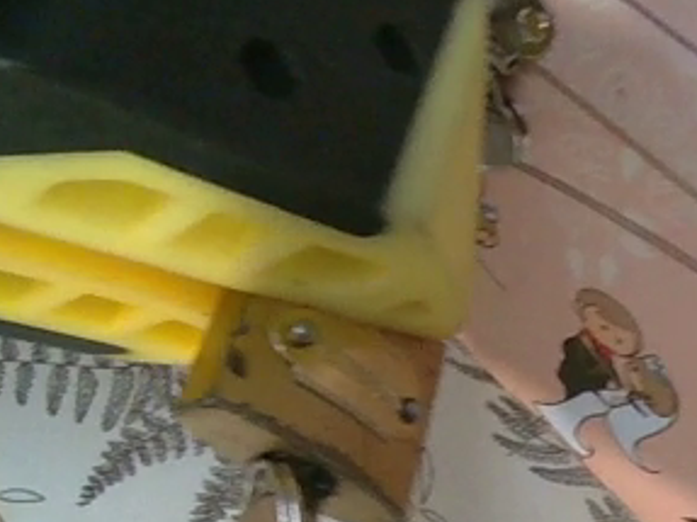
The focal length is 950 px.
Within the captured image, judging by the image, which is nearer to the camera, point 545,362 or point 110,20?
point 110,20

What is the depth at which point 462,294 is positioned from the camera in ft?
0.355

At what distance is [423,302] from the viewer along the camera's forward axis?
106 mm

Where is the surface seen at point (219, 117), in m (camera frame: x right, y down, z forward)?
(-0.010, -0.011, 0.077)

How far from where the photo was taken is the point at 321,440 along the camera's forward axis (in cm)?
10.2

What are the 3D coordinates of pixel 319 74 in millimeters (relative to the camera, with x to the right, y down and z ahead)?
(-2, -16, 86)

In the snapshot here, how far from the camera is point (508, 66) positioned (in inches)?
5.74

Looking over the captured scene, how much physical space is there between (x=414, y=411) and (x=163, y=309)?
0.032m

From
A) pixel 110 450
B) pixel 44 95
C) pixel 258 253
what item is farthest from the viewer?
pixel 110 450

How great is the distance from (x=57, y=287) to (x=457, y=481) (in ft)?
0.296

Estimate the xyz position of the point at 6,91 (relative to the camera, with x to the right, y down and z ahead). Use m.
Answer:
(-0.023, -0.012, 0.069)

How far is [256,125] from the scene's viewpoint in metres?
0.079

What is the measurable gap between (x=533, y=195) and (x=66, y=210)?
0.089 m

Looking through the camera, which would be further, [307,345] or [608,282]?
[608,282]

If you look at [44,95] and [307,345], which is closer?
[44,95]

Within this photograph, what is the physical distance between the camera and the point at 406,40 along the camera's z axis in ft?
0.316

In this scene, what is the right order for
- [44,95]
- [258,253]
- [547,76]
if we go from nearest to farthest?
[44,95], [258,253], [547,76]

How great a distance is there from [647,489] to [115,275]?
0.352 feet

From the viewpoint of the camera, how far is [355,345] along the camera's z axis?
109 millimetres

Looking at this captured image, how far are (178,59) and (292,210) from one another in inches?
0.67

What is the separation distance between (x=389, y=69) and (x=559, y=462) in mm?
105

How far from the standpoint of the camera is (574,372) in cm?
16.8

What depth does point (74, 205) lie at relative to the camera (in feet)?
0.284
